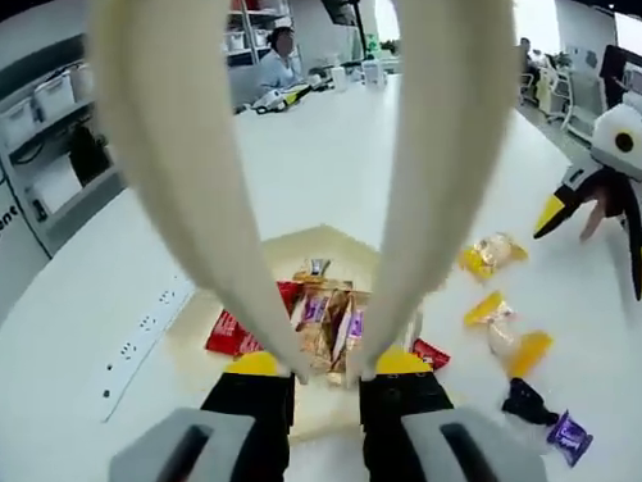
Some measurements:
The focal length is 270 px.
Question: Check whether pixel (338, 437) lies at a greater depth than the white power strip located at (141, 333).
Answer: no

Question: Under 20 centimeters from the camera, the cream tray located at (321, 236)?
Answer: no

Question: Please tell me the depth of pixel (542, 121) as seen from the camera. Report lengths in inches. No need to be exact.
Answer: 95 inches.

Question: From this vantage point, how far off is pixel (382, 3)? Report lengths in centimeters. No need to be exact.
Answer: 305 centimeters.

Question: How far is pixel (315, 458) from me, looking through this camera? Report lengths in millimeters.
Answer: 137 millimeters, roughly.

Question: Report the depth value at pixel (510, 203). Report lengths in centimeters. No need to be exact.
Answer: Around 29 centimeters.

